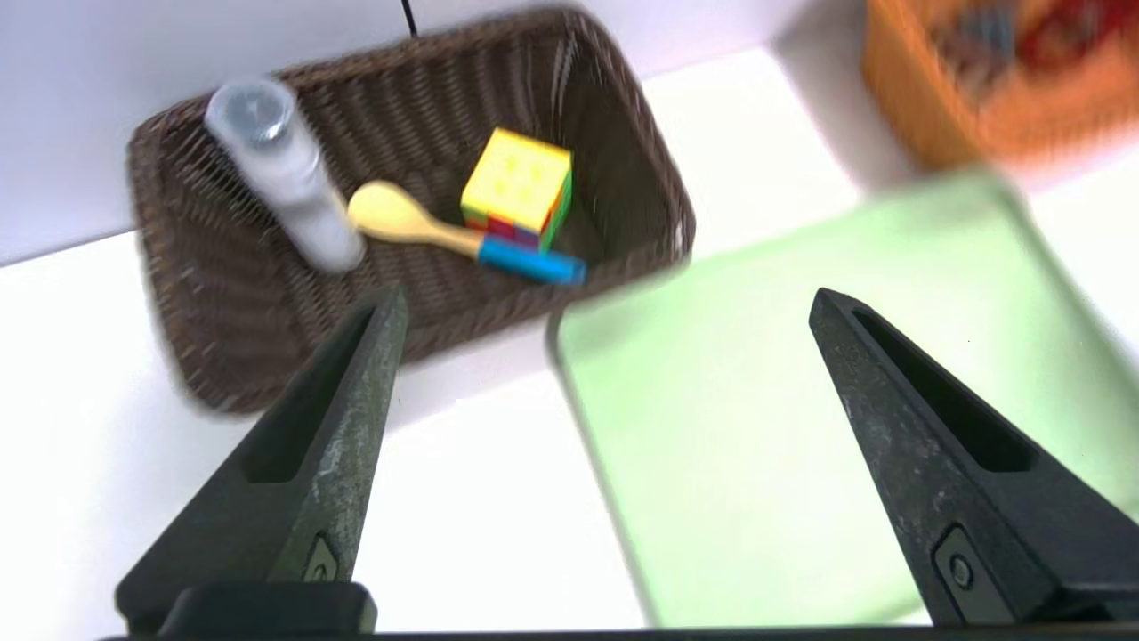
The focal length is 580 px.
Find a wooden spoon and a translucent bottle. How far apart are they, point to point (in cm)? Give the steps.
Wooden spoon: at (401, 217), depth ≈ 42.2 cm
Translucent bottle: at (286, 195), depth ≈ 31.0 cm
Difference in the image plane ≈ 3.2 cm
Depth difference = 42.2 - 31.0 = 11.2 cm
Straight-line distance = √(difference in the image plane² + depth difference²) = √(3.2² + 11.2²) = 11.6 cm
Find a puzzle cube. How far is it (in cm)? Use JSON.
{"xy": [519, 186], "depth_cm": 37.0}
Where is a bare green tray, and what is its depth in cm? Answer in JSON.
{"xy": [802, 401], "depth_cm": 39.6}
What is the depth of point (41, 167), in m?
0.359
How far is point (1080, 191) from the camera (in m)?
0.455
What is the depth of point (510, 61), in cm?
39.1
